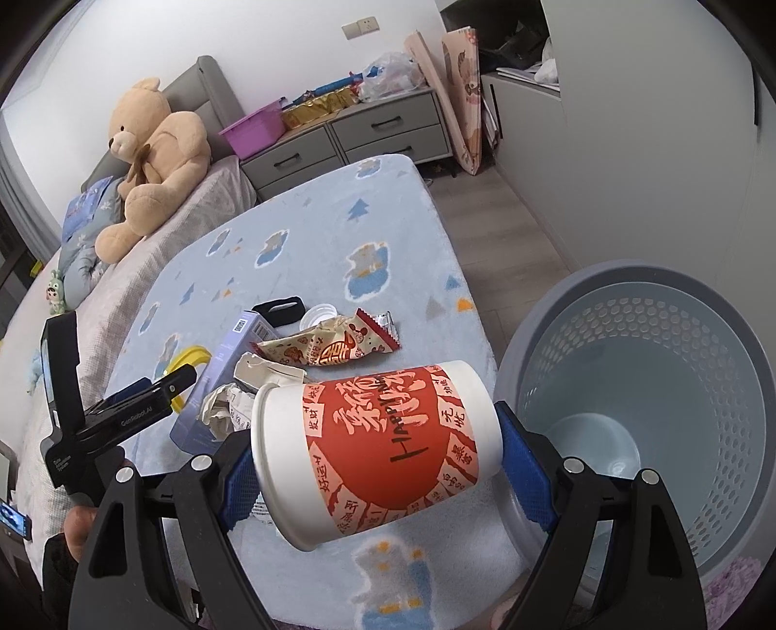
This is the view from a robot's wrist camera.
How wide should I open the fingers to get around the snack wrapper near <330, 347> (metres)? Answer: 0.038 metres
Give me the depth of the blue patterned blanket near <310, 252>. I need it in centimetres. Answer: 38.0 centimetres
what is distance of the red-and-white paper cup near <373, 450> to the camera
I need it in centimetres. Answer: 8.3 centimetres
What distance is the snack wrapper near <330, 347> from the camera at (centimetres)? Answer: 24.8 centimetres
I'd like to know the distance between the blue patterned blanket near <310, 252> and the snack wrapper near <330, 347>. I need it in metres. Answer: 0.183 metres
